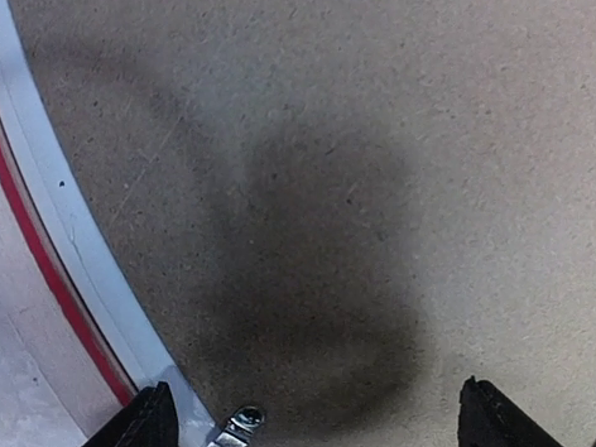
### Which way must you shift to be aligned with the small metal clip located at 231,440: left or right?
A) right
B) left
B

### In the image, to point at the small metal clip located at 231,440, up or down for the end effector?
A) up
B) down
B

